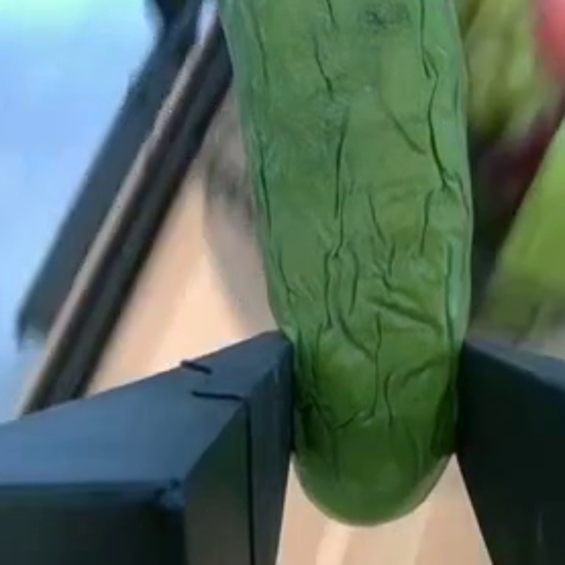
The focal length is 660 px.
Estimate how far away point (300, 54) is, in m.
0.107
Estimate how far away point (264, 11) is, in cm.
10.7
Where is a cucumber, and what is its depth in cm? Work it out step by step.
Location: (366, 449)
Edges: (253, 209), (468, 169)
Size in pixels = √((468 - 253)² + (209 - 169)²) = 219 px
Physical size ≈ 3.6 cm
Depth = focal length · physical size / size in pixels = 660 · 3.6 / 219 = 10.8 cm
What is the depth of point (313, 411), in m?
0.105
